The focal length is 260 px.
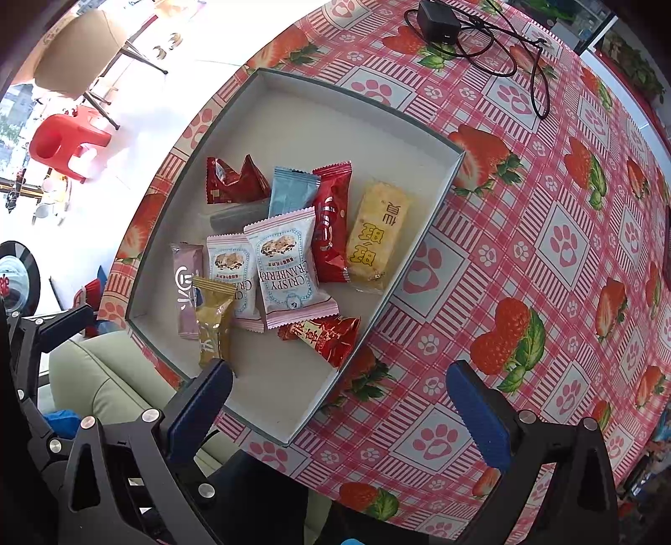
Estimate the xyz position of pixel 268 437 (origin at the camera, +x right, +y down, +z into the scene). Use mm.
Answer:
(-57, 123, 181)

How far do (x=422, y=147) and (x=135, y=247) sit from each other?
0.946 feet

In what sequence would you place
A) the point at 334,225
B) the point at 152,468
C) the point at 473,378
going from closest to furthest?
the point at 152,468
the point at 473,378
the point at 334,225

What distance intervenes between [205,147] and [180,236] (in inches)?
3.36

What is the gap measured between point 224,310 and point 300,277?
67 mm

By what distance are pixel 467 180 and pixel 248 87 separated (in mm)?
213

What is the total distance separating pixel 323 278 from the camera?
0.588 ft

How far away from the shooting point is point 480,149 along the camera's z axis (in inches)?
7.31

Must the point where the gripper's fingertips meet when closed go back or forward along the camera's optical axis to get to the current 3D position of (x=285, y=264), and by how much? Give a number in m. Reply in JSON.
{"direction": "forward", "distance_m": 0.036}

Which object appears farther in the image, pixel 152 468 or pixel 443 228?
pixel 443 228

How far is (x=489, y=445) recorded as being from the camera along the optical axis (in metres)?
0.062

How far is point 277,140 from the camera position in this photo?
0.649ft

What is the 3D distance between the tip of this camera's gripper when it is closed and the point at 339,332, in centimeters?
4.3

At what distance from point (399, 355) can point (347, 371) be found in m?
0.044

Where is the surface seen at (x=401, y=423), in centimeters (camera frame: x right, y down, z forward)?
(5.6, 12.1, 20.2)

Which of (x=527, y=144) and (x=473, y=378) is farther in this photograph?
(x=527, y=144)

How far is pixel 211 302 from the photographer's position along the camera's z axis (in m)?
0.181

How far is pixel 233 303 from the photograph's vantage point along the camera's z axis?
0.182m

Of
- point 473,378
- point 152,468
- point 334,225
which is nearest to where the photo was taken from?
point 152,468

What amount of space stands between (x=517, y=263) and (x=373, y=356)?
15.1 centimetres

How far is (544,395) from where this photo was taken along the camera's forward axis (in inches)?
7.37

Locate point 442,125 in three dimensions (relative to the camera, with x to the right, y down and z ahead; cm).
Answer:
(9.5, -14.6, 18.8)

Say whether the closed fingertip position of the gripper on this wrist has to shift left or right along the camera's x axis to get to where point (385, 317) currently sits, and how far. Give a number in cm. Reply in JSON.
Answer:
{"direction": "right", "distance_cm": 3.6}

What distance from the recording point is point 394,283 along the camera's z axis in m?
0.169

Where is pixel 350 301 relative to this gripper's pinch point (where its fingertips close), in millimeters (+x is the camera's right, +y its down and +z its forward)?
(8, -25, 68)

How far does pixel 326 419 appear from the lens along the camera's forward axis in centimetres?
20.7
